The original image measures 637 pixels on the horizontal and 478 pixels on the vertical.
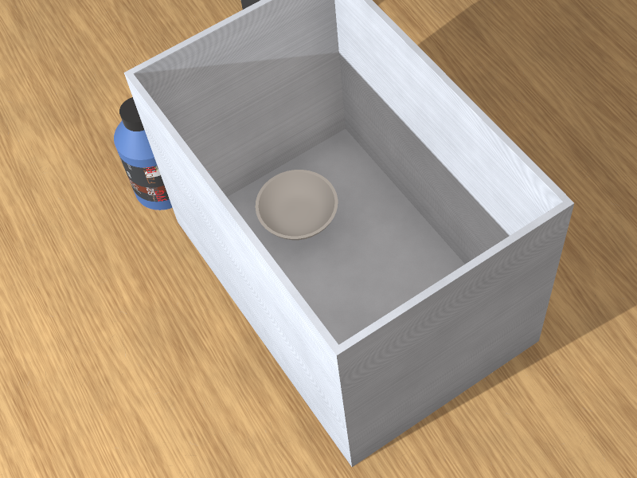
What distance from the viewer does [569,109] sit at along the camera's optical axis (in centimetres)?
101.7

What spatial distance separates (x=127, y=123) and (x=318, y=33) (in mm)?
189

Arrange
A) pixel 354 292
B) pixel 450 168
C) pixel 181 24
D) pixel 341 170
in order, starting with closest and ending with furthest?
pixel 450 168 < pixel 354 292 < pixel 341 170 < pixel 181 24

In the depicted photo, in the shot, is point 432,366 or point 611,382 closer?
point 432,366

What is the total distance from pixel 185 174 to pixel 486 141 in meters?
0.234

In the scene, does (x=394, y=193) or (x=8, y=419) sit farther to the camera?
(x=394, y=193)

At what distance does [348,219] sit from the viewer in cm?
96.5

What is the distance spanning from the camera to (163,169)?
0.880 metres

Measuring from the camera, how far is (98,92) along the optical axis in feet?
3.530

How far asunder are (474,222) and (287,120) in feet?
0.698

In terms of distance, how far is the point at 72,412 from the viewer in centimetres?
88.5

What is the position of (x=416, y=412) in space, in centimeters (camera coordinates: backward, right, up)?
(-83.4, 8.1, -14.3)

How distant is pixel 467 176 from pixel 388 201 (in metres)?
0.161

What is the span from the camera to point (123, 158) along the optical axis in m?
0.932

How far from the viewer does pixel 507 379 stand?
2.855 feet

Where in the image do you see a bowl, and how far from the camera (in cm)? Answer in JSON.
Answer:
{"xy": [296, 204], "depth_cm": 97.3}

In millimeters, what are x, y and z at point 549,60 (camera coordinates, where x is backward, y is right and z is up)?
(-1053, 241, 187)

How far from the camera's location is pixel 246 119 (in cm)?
91.7
